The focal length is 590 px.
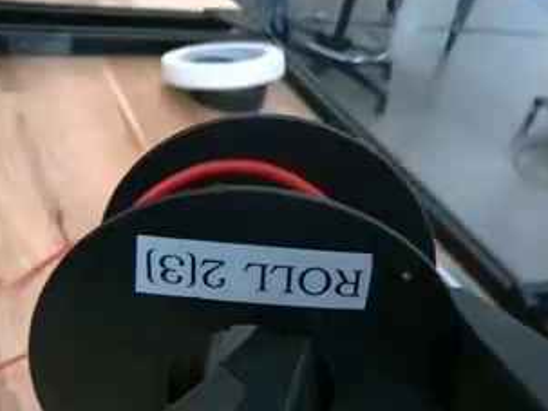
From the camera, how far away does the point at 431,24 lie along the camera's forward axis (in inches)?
147.21

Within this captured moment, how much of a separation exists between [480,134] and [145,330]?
9.148 ft

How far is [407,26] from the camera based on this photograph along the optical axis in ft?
11.92

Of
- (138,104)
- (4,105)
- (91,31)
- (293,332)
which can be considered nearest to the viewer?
(293,332)

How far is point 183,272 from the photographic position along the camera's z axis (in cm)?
8.9

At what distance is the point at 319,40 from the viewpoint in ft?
8.99

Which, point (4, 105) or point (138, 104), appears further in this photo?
point (138, 104)

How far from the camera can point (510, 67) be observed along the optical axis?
3.50m

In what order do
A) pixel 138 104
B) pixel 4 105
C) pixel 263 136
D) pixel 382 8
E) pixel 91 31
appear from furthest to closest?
pixel 382 8 → pixel 91 31 → pixel 138 104 → pixel 4 105 → pixel 263 136

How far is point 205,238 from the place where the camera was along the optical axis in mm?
87

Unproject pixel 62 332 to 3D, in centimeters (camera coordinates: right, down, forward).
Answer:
(-3.3, 2.0, 9.4)

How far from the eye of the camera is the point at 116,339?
94 mm

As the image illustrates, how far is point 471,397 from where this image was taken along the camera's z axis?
85 mm

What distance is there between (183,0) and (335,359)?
27.24 inches

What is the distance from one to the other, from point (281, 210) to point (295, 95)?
54.5 cm

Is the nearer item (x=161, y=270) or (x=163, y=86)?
(x=161, y=270)

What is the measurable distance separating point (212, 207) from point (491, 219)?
220.1 centimetres

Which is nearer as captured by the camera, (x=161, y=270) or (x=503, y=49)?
(x=161, y=270)

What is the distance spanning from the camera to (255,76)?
543mm

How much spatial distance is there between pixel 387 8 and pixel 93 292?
386.4cm

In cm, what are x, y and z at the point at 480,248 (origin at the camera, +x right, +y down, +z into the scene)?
(16.3, 3.4, 44.8)

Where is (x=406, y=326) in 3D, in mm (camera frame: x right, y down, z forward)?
(21, 19, 89)

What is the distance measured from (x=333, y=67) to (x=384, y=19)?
113.9 centimetres
